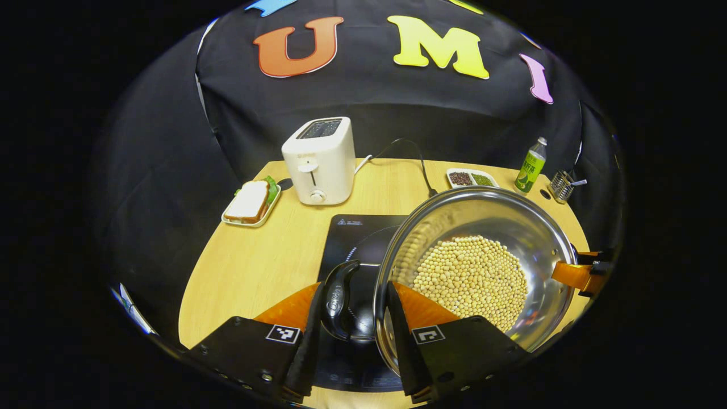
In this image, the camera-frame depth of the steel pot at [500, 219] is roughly 19 cm.
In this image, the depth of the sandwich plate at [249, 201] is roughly 36 cm.
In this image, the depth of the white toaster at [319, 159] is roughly 31 cm.
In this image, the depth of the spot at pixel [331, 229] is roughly 30 cm.
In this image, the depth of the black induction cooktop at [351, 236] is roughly 28 cm.
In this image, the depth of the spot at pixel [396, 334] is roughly 7 cm.
